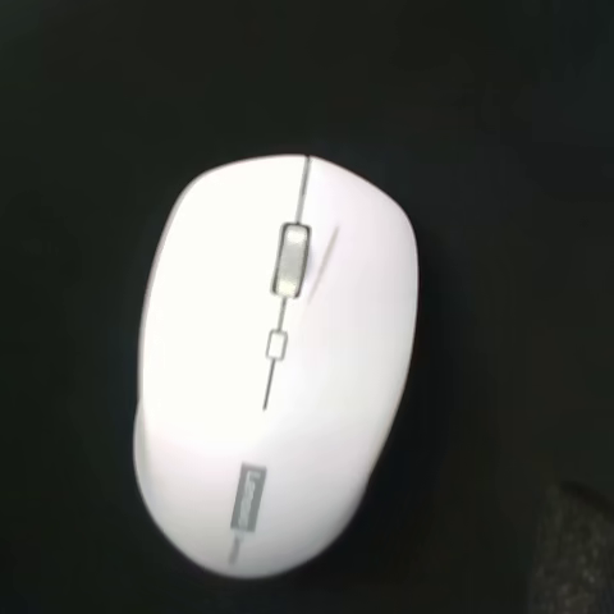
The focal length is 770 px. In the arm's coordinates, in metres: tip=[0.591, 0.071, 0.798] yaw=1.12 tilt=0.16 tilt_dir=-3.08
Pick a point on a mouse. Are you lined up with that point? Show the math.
Mouse: pixel (275, 366)
Where the gripper would land: (238, 417)
Error right in the picture ≈ 0.007 m
Error up in the picture ≈ 0.011 m
Picture right, in the arm's axes = (cos(yaw), sin(yaw)) = (cos(1.12), sin(1.12)) = (0.436, 0.900)
Picture up, in the arm's axes = (-sin(yaw), cos(yaw)) = (-0.900, 0.436)
Move = error right × picture right + error up × picture up = 0.007 × (0.436, 0.900) + 0.011 × (-0.900, 0.436) = (-0.007, 0.011) m
Goal = tip + move = (0.591, 0.071) + (-0.007, 0.011) = (0.584, 0.082) m
Distance to move = √((-0.007)² + 0.011²) = 0.013 m
Lined up (within 0.02 m)? 0.013 < 0.02, so yes
